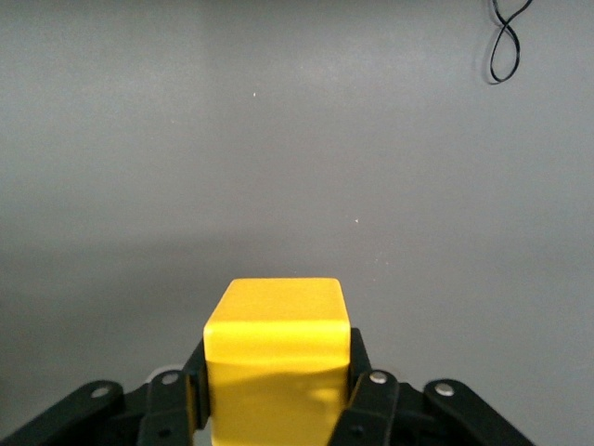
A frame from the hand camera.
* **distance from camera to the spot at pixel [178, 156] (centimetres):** 51.9
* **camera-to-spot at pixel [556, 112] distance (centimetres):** 51.3
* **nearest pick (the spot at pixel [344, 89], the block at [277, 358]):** block at [277, 358]
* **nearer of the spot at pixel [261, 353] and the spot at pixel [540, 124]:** spot at pixel [261, 353]
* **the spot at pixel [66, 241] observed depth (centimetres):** 54.9
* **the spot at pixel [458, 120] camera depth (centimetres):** 51.3
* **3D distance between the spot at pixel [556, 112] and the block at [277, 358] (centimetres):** 58.4
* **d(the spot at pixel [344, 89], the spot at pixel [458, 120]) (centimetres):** 17.1
